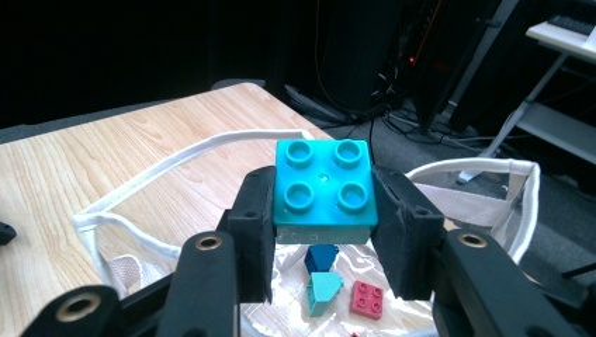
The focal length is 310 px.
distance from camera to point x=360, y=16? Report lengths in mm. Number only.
1380
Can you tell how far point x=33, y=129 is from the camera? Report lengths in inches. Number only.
44.1
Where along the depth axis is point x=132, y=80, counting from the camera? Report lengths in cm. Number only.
126.7
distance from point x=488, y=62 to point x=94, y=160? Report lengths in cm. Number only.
196.0
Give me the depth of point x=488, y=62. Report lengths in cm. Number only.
170.8
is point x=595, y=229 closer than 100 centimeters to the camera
No
